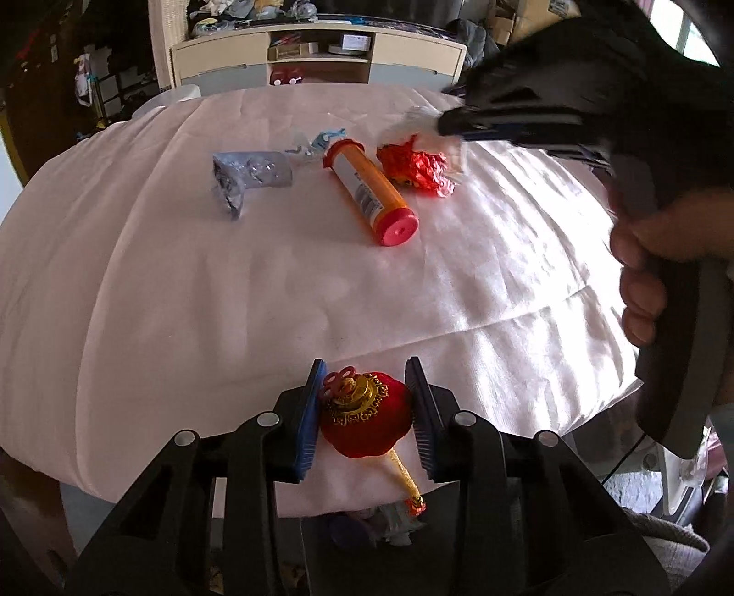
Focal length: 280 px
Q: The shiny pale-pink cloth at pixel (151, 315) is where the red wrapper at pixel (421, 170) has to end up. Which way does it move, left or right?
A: left
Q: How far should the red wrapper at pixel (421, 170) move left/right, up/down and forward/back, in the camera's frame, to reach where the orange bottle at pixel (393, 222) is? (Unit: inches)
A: left: 1.0 inches; down: 2.0 inches; back: 1.3 inches
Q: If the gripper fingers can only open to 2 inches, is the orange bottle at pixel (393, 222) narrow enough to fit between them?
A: yes
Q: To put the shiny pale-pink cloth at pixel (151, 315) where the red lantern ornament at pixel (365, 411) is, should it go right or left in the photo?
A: right
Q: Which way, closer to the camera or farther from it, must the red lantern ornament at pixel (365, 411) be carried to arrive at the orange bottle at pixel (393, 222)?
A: farther
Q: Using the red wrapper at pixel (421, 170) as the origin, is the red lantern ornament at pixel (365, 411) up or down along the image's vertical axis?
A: down
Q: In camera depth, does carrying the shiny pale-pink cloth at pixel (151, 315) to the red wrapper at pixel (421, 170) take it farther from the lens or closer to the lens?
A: farther
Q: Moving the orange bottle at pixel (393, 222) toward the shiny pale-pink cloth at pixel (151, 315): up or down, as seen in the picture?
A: down
